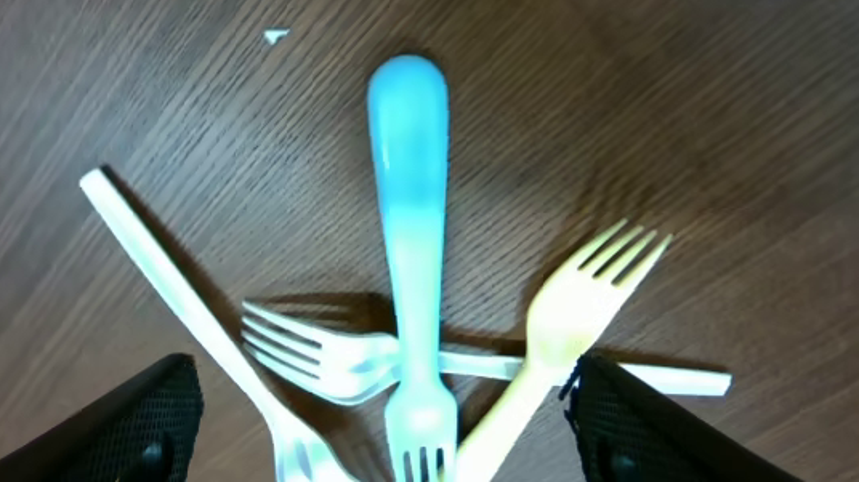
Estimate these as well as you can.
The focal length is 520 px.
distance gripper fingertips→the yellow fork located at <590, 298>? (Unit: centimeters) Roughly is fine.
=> 9 cm
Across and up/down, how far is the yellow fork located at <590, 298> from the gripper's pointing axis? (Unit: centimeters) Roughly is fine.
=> 6 cm right, 3 cm down
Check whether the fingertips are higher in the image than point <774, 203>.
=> no
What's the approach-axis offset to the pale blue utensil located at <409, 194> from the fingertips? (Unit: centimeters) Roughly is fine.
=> 6 cm
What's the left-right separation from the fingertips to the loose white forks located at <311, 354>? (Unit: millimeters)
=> 25 mm left
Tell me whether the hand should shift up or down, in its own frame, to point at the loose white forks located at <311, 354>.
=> down
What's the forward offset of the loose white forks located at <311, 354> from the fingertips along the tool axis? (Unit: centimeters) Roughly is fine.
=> 6 cm
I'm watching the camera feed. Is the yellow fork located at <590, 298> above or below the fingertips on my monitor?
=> above
